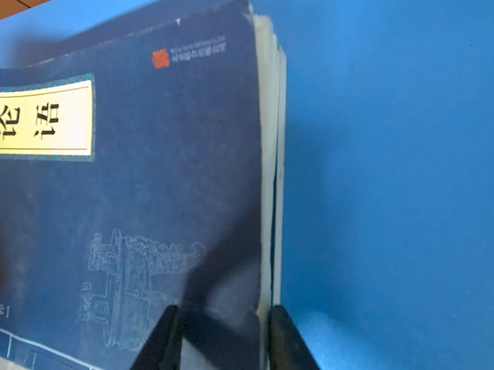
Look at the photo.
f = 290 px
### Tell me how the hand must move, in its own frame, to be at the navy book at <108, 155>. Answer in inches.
Left by 1.7 in, then up by 1.4 in, then forward by 1.6 in

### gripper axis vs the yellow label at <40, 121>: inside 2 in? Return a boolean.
False

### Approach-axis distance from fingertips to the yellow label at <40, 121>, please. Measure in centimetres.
Approximately 6.5 cm

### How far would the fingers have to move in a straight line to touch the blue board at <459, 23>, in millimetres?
Approximately 121 mm

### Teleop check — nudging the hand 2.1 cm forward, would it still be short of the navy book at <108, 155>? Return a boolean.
True

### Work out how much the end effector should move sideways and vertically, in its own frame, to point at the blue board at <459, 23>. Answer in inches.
Right by 3.1 in, then up by 3.2 in

